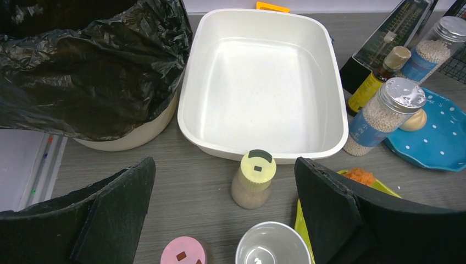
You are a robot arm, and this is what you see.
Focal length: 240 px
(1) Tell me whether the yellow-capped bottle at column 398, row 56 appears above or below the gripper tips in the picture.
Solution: above
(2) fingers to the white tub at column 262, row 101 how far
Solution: 35.9 cm
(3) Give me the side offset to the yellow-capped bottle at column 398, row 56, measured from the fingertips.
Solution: right: 26.1 cm
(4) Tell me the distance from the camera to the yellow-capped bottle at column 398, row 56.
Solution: 36.4 cm
